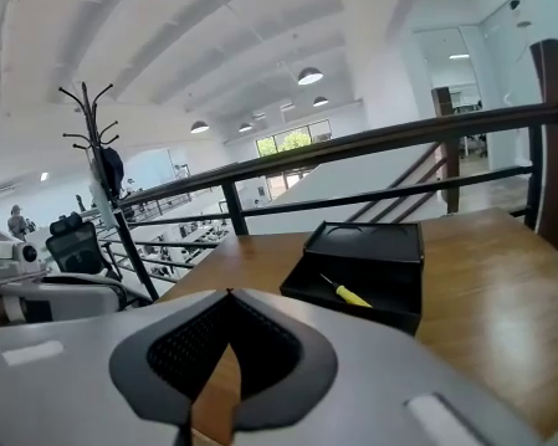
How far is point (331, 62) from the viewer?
4.041 m

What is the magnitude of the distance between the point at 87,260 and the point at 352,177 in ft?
9.390

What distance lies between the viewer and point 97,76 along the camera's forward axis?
1.871 meters

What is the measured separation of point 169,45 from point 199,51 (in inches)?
26.05

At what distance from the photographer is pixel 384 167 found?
1.927m

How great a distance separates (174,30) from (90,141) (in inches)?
130.46

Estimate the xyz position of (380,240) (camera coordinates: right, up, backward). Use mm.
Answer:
(225, -41, -410)

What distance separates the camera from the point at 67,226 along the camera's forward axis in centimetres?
112.8

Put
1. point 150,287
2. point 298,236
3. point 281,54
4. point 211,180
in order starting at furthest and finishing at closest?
point 281,54
point 150,287
point 211,180
point 298,236

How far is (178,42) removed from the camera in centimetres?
223.3

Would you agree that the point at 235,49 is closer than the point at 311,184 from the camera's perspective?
No

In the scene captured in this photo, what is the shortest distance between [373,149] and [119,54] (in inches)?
168.73

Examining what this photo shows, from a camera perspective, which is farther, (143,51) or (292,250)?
(143,51)

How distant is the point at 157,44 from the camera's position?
80.23 inches

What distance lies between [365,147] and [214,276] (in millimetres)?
646

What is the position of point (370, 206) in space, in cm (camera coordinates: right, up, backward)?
(104.9, 16.4, -211.5)

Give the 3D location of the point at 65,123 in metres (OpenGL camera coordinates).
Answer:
(-4.184, 1.931, -1.879)

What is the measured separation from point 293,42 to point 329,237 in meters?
4.732

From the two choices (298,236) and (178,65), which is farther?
(178,65)

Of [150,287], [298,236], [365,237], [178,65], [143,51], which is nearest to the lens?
[365,237]

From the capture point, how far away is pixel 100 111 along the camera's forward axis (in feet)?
8.420

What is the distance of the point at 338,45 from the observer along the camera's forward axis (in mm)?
3415

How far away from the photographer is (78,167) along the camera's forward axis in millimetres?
2452
